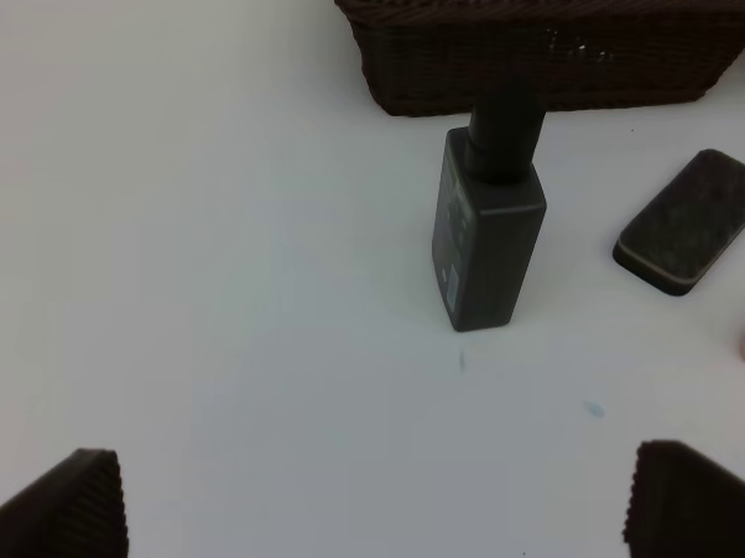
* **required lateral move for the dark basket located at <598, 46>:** right
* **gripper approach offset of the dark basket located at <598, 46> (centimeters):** 38.4
